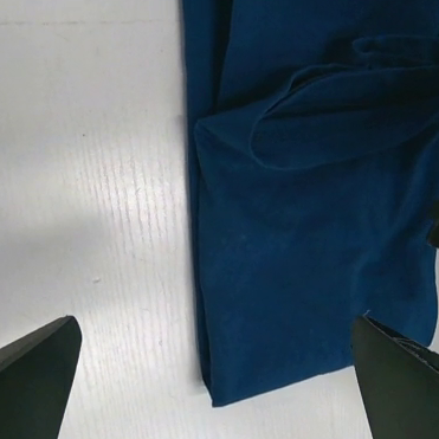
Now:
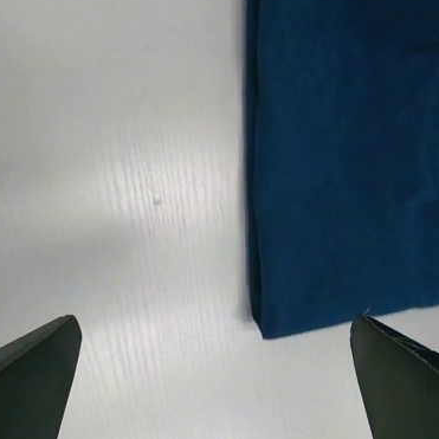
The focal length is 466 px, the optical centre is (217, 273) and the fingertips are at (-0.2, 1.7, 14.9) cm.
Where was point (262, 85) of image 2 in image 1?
[203, 171]
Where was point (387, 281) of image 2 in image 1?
[332, 341]
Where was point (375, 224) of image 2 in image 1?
[320, 288]
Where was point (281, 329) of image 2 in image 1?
[230, 395]
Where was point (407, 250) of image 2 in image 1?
[351, 310]
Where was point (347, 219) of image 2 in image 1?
[292, 286]
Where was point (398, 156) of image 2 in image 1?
[339, 223]
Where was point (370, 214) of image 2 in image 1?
[315, 279]
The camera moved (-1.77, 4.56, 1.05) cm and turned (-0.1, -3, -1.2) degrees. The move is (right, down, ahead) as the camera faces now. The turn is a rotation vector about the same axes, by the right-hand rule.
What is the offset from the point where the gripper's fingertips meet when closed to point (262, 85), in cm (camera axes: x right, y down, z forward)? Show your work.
Match in image 1: (203, 171)
Lens distortion: small
With the camera's turn undone = (203, 171) rotated by (0.1, 3, 1.2) degrees = (230, 170)
Disparity in y = 170 - 85 = 85 px
Pixels from centre = 170 - 273 = -103 px
Depth = (focal length * move down - pixels from centre * move ahead) / disparity = (466 * 4.56 - (-103) * 1.05) / 85 = (2124.96 - (-108.15)) / 85 = 2233.11 / 85 = 26.3 cm
Right of the camera = (x - centre x) * depth / focal length = (262 - 217) * 26.3 / 466 = 2.5 cm
Down from the camera = (y - centre y) * depth / focal length = (85 - 273) * 26.3 / 466 = -10.6 cm
Offset = (right, down, depth) - fingertips = (2.5, -10.6, 26.3) - (-0.2, 1.7, 14.9) = (2.7, -12.3, 11.4) cm
Would the fingertips close on that exact spot? no
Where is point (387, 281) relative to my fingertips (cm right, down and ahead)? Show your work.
Match in image 1: (332, 341)
Lens distortion: small
With the camera's turn undone = (332, 341) rotated by (0.1, 3, 1.2) degrees = (357, 344)
Disparity in y = 344 - 281 = 63 px
Pixels from centre = 344 - 273 = 71 px
Depth = (focal length * move down - pixels from centre * move ahead) / disparity = (466 * 4.56 - 71 * 1.05) / 63 = (2124.96 - 74.55) / 63 = 2050.41 / 63 = 32.5 cm
Right of the camera = (x - centre x) * depth / focal length = (387 - 217) * 32.5 / 466 = 11.9 cm
Down from the camera = (y - centre y) * depth / focal length = (281 - 273) * 32.5 / 466 = 0.6 cm
Offset = (right, down, depth) - fingertips = (11.9, 0.6, 32.5) - (-0.2, 1.7, 14.9) = (12.1, -1.1, 17.6) cm
Would the fingertips close on that exact spot? no
